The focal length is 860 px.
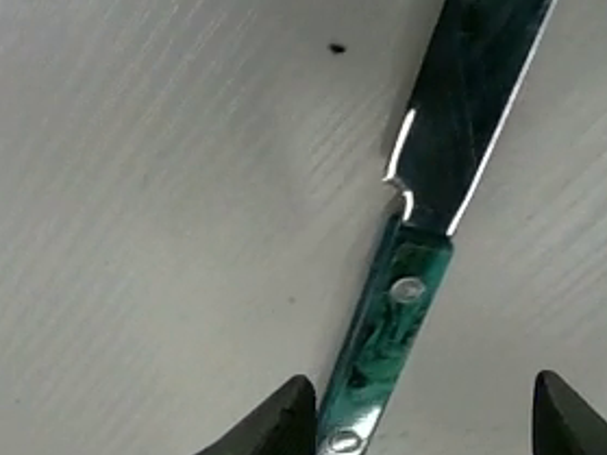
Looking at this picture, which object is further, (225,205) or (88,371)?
(88,371)

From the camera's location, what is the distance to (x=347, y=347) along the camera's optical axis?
7.08 inches

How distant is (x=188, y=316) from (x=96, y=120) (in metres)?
0.046

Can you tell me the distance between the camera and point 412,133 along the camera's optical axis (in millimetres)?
152

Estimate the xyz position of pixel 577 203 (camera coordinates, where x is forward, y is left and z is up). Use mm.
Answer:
(163, -54, 5)

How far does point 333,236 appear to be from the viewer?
166mm

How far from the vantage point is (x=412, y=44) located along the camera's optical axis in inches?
5.62

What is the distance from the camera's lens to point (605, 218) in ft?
0.541

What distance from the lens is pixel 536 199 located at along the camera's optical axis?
162mm

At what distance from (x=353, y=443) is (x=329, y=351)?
27 mm

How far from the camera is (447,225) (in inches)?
6.44

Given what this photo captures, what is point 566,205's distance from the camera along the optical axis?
0.163m

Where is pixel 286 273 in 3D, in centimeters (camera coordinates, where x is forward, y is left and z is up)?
(17.1, 0.3, -0.9)

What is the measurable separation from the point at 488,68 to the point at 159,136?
0.189 feet

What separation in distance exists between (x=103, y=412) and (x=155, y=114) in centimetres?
7.7

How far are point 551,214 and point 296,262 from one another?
0.051 meters

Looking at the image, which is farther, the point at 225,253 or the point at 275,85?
the point at 225,253

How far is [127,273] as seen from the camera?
17.0 cm

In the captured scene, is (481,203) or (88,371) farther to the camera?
(88,371)

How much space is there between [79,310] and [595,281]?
10.6 cm

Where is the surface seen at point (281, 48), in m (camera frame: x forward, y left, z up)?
(0.143, 0.003, 0.029)
